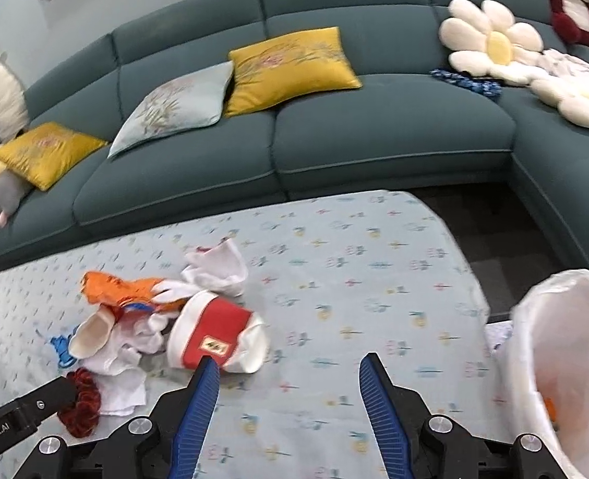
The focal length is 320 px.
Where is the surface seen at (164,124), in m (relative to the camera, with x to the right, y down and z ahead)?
(-0.405, -0.373, 0.924)

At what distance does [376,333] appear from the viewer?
0.292 meters

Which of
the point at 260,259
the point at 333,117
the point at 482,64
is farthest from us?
the point at 482,64

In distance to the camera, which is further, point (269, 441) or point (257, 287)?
point (257, 287)

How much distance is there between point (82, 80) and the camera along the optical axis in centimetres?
121.9

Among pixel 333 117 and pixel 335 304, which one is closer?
pixel 335 304

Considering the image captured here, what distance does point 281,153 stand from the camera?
816 millimetres

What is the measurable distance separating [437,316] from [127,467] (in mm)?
299

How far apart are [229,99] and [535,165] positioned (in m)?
0.922

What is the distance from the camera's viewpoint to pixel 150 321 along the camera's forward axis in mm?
304

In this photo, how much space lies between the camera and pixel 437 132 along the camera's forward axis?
754 millimetres

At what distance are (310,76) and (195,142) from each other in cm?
39.1

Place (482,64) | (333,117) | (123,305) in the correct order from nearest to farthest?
(123,305) < (333,117) < (482,64)

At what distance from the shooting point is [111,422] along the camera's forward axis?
26.2 centimetres

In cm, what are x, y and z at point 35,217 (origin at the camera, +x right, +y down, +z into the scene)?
(-96.0, -12.2, 92.6)

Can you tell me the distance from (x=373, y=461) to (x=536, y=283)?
0.857m

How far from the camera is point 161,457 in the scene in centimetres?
6.2

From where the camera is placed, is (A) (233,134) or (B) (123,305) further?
(A) (233,134)

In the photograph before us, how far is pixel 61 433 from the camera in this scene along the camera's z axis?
0.252m

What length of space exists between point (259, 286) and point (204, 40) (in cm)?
125.5

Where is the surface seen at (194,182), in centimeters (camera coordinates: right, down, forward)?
(-26.8, -16.0, 84.4)

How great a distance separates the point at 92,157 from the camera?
1138 millimetres

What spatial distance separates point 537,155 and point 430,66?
63.8cm
